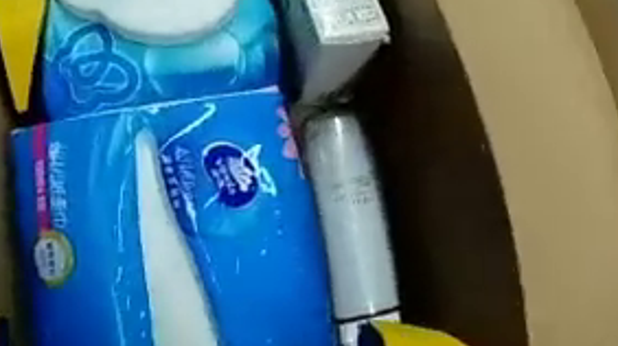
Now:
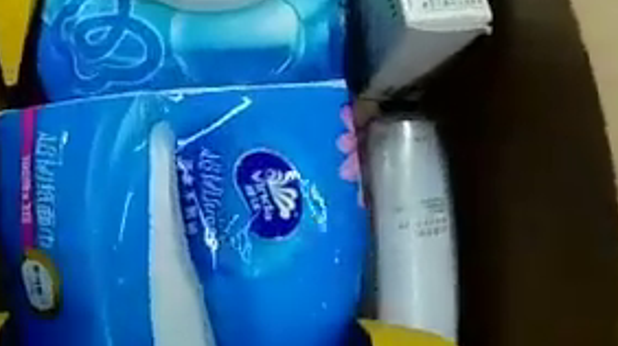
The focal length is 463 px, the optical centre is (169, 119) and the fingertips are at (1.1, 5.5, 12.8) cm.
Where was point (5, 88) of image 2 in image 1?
[17, 113]
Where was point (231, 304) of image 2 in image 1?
[213, 259]
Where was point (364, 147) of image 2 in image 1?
[302, 138]
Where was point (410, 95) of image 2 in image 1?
[341, 98]
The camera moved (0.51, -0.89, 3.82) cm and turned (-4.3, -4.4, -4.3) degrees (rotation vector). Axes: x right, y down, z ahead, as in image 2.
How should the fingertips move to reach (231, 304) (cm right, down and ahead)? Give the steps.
Same point in image 1: (213, 259)
Lens distortion: significant, but it mostly cancels in the depth
Corrected for the turn = (213, 259) rotated by (4.3, 4.4, 4.3) degrees = (239, 227)
Disparity in y = 227 - 304 = -77 px
Pixels from centre = 227 - 119 = 108 px
Depth = (focal length * move down - pixels from centre * move ahead) / disparity = (463 * (-0.89) - 108 * 3.82) / (-77) = (-412.07 - 412.56) / (-77) = -824.63 / (-77) = 10.7 cm
Right of the camera ≈ 1.5 cm
Down from the camera ≈ 4.6 cm
Offset = (right, down, depth) - fingertips = (1.5, 4.6, 10.7) - (1.1, 5.5, 12.8) = (0.4, -0.9, -2.1) cm
Between the fingers? yes
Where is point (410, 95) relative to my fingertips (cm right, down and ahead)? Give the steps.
Same point in image 1: (341, 98)
Lens distortion: too large to triangulate
Depth by eye ≈ 14.7 cm
Right of the camera ≈ 8.5 cm
Down from the camera ≈ -0.8 cm
Offset = (right, down, depth) - fingertips = (8.5, -0.8, 14.7) - (1.1, 5.5, 12.8) = (7.4, -6.3, 1.9) cm
Between the fingers? no
